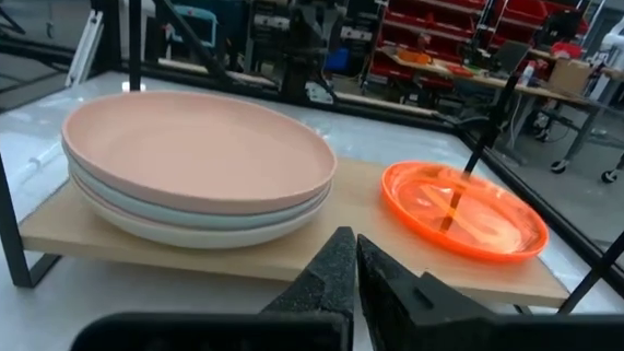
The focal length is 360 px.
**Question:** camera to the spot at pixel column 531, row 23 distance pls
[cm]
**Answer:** 371.0 cm

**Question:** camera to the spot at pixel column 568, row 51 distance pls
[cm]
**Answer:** 332.4 cm

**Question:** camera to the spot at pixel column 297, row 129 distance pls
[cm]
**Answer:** 33.2 cm

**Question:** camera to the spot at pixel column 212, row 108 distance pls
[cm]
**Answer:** 34.4 cm

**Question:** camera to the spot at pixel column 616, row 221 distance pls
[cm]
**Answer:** 264.0 cm

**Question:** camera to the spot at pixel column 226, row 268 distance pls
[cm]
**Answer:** 23.2 cm

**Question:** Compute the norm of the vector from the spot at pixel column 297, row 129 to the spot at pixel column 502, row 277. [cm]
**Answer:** 21.1 cm

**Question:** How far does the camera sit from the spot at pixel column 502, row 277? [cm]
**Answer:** 27.4 cm

